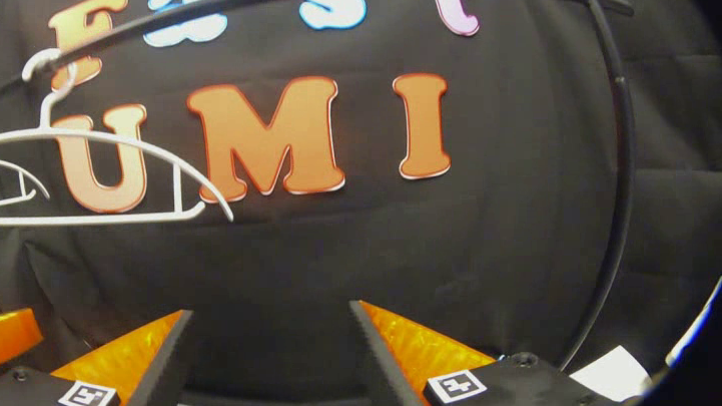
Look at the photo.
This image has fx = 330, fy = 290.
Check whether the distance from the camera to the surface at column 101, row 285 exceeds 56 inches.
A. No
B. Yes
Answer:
A
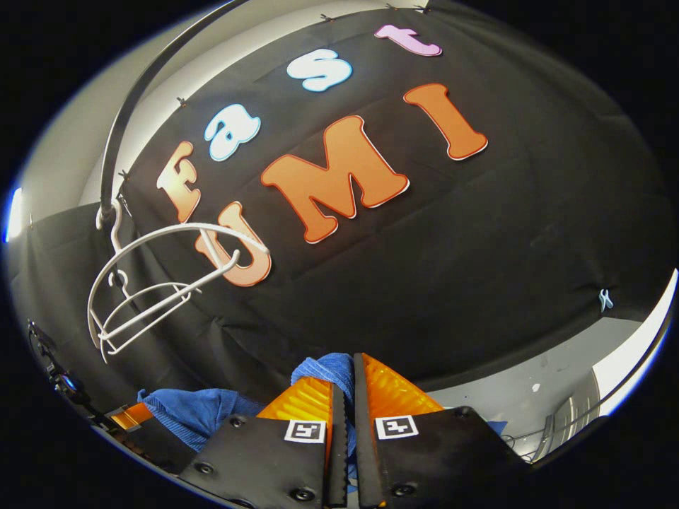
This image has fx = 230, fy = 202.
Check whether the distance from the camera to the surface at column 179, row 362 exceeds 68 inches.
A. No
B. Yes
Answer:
A
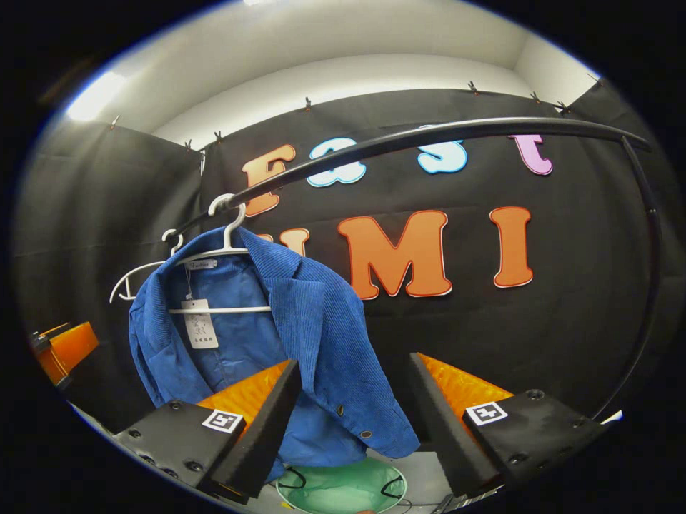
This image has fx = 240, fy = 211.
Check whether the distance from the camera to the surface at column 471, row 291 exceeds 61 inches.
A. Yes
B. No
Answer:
B
